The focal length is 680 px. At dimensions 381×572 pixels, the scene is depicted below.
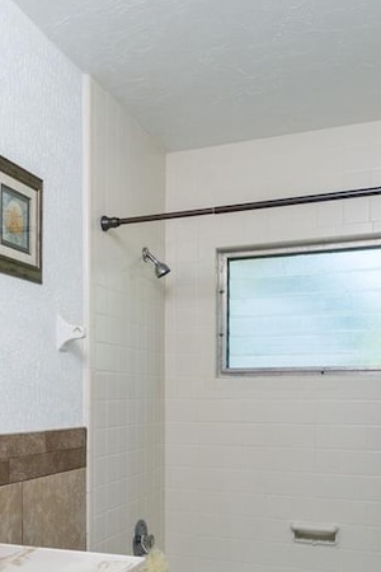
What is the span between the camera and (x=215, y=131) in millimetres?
3199

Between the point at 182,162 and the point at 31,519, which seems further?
the point at 182,162

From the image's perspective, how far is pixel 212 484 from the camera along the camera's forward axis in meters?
3.20

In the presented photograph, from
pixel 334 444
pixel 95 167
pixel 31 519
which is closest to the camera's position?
pixel 31 519

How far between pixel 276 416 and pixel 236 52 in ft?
5.24

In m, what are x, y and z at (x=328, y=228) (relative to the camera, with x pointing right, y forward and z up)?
(0.61, 3.21, 0.25)

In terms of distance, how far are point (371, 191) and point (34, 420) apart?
52.1 inches

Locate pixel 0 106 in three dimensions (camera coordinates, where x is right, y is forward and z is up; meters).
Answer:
(-0.55, 1.96, 0.52)

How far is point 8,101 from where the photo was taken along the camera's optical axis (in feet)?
6.58

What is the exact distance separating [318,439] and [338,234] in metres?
0.93

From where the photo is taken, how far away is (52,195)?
7.43ft

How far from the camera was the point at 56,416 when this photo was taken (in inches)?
85.5

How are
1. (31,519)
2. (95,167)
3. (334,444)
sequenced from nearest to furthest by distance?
(31,519) → (95,167) → (334,444)

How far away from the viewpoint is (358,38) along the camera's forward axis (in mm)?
2410

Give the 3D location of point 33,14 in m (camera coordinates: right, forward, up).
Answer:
(-0.49, 2.13, 0.84)

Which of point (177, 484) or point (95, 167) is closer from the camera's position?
point (95, 167)

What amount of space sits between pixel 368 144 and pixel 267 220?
1.78 ft

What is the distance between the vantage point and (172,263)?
340 cm

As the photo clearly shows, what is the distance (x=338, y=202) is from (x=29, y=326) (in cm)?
170

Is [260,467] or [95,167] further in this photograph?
[260,467]

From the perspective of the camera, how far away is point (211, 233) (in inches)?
132

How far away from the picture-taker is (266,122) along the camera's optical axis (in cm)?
312

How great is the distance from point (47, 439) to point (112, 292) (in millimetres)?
794
